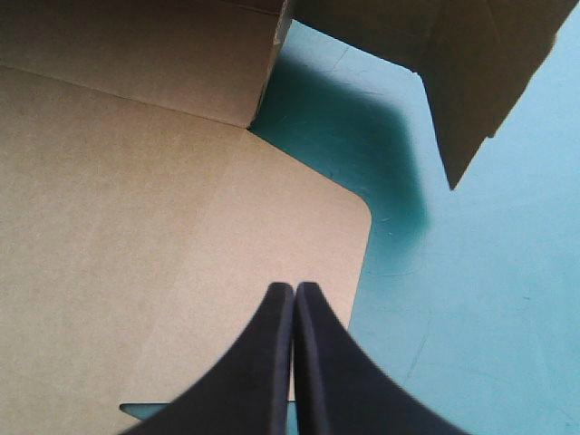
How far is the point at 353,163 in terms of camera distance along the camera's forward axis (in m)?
0.294

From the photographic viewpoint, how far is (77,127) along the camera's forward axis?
0.293 meters

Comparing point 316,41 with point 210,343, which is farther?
point 316,41

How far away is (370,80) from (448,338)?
0.188m

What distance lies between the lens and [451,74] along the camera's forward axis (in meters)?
0.256

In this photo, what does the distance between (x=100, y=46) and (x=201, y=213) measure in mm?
159

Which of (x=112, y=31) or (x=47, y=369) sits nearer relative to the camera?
(x=47, y=369)

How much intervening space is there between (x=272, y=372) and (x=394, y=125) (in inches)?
10.22

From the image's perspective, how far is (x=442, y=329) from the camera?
0.242 meters

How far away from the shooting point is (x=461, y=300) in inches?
9.87

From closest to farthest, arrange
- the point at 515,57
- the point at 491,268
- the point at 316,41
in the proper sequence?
the point at 515,57
the point at 491,268
the point at 316,41

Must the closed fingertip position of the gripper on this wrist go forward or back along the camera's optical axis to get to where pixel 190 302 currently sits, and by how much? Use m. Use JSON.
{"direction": "forward", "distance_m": 0.118}

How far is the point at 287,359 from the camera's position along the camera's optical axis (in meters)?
0.085

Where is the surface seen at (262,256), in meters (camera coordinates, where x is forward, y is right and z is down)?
(0.255, -0.015, 0.035)

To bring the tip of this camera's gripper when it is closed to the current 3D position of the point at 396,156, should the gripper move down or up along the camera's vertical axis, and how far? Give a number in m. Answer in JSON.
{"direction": "up", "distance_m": 0.059}

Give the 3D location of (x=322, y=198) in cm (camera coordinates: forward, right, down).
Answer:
(27.6, 2.1, 0.2)

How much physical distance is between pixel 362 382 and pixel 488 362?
0.636 feet

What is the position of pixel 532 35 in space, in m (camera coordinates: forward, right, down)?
(0.181, 0.097, -0.064)

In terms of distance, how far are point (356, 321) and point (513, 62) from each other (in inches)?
5.78

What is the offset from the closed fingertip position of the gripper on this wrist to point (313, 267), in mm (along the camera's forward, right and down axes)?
(131, 12, 8)

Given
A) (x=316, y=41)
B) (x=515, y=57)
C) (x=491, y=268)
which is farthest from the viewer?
(x=316, y=41)

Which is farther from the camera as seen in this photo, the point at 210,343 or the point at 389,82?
the point at 389,82

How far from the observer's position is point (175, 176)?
277 millimetres

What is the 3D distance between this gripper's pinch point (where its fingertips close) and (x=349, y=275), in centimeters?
13.4

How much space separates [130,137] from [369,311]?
18.3 cm

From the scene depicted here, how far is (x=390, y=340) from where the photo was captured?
238mm

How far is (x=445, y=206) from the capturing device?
0.281 metres
